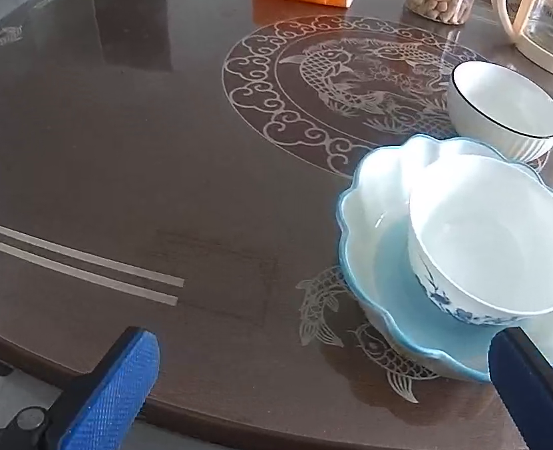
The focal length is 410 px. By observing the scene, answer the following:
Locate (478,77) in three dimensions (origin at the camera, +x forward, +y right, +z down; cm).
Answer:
(33.5, 18.9, -14.0)

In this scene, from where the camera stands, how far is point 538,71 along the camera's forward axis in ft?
1.54

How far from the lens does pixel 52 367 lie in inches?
8.39

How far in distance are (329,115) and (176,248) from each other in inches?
7.43

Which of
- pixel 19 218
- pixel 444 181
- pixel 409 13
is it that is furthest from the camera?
pixel 409 13

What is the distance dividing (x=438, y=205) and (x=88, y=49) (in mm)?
437

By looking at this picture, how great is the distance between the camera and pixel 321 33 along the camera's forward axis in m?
0.47

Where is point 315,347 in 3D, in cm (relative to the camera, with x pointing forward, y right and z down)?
(23.0, 2.1, 7.1)

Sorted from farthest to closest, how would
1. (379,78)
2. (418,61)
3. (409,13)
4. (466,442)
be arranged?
1. (409,13)
2. (418,61)
3. (379,78)
4. (466,442)

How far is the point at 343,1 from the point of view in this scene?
0.51 metres

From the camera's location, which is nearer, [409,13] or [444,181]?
[444,181]

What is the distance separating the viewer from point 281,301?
0.25 metres

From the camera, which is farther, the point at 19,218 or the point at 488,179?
the point at 19,218

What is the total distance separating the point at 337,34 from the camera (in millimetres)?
469

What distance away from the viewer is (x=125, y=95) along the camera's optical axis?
373mm

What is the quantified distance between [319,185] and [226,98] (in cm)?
13.6

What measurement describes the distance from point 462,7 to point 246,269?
51.8 centimetres

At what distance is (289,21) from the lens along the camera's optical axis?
0.49m

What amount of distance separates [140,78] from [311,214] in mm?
244

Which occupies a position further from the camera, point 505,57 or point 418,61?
point 505,57

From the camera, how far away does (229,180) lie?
307mm

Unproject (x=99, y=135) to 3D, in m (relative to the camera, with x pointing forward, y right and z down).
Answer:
(0.336, -0.160, -0.078)

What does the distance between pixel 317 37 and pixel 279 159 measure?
0.748ft
